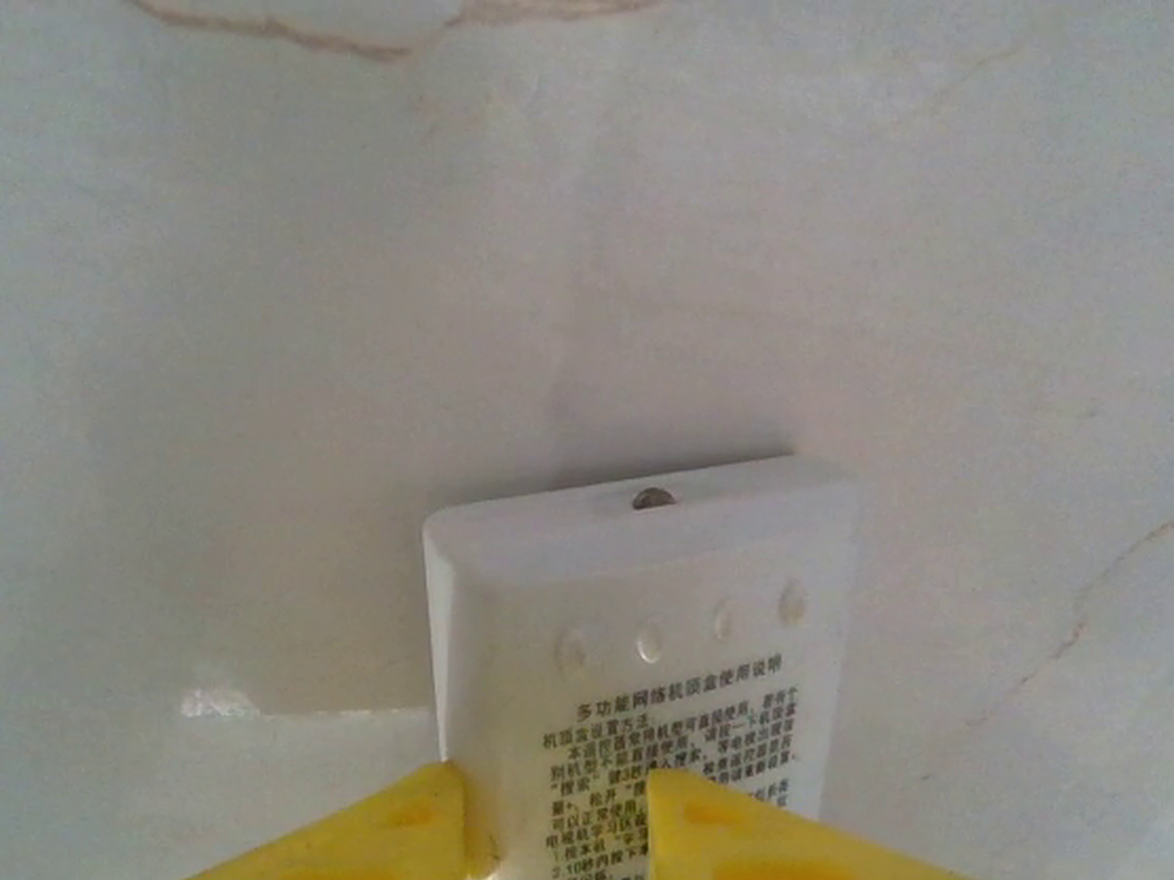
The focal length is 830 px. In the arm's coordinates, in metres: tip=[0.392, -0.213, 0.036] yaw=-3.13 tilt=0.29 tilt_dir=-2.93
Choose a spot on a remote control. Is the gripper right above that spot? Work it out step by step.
Remote control: at (645, 613)
Going straight down, the gripper lands at: (564, 814)
Offset right in the picture ≈ 0.006 m
Offset up in the picture ≈ 0.028 m
Picture right, in the arm's axes = (cos(yaw), sin(yaw)) = (cos(-3.13), sin(-3.13)) = (-1.000, -0.012)
Picture up, in the arm's axes = (-sin(yaw), cos(yaw)) = (0.012, -1.000)
Move = offset right × picture right + offset up × picture up = 0.006 × (-1.000, -0.012) + 0.028 × (0.012, -1.000) = (-0.006, -0.028) m
New position = tip + move = (0.392, -0.213) + (-0.006, -0.028) = (0.386, -0.241) m
Distance to move = √((-0.006)² + (-0.028)²) = 0.029 m
Lined up (within 0.02 m)? 0.029 ≥ 0.02, so no
